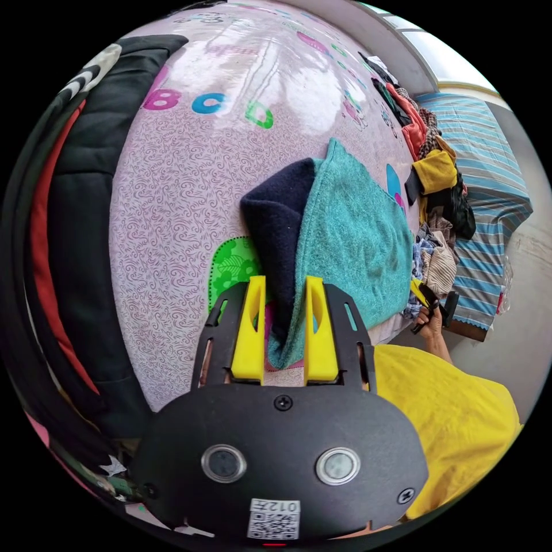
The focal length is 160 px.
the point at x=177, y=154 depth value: 103 millimeters
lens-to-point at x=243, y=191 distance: 140 millimeters
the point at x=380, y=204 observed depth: 262 millimeters
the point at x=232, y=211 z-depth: 138 millimeters
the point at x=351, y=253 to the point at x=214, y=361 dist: 215 millimeters
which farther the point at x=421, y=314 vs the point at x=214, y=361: the point at x=421, y=314
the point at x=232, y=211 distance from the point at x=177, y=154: 80 millimeters
